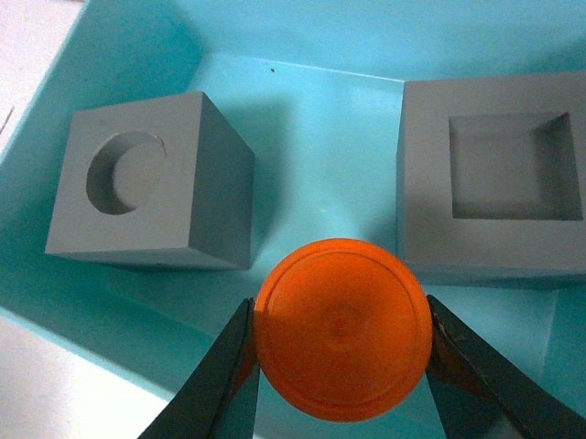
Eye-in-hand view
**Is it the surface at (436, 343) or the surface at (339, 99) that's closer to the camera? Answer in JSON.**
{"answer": "surface at (436, 343)"}

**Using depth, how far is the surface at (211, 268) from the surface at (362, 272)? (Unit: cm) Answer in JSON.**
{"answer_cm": 17.4}

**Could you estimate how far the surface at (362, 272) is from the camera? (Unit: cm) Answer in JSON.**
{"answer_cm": 9.1}

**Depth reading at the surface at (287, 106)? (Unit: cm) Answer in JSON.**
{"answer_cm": 28.5}

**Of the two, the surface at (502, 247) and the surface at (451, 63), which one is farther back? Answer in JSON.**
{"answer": "surface at (451, 63)"}

